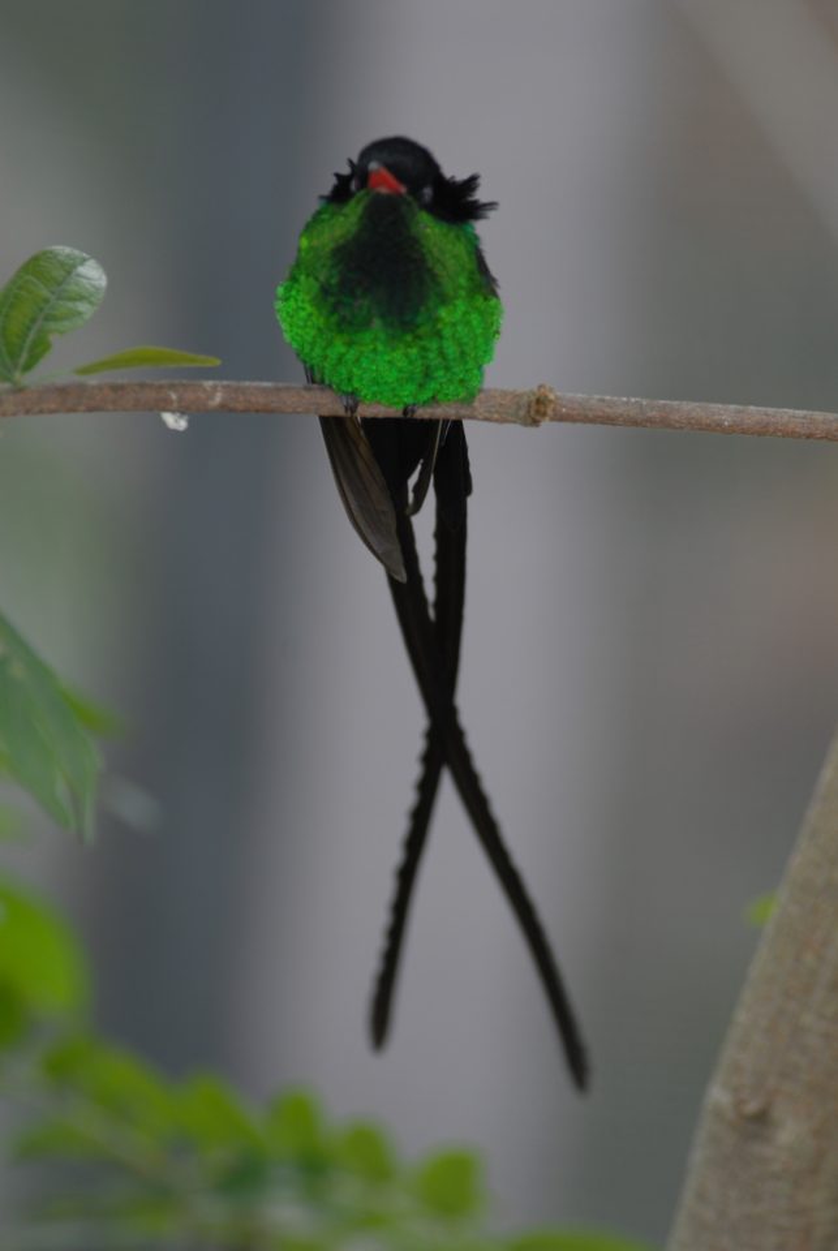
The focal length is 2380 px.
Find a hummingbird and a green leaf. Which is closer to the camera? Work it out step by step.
Hummingbird: at (407, 357), depth ≈ 49.9 cm
Green leaf: at (147, 360), depth ≈ 42.8 cm
Comparison: 42.8 < 49.9
Closer to the camera: green leaf
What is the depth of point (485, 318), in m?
0.504
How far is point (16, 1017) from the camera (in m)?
0.619
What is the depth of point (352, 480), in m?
0.489
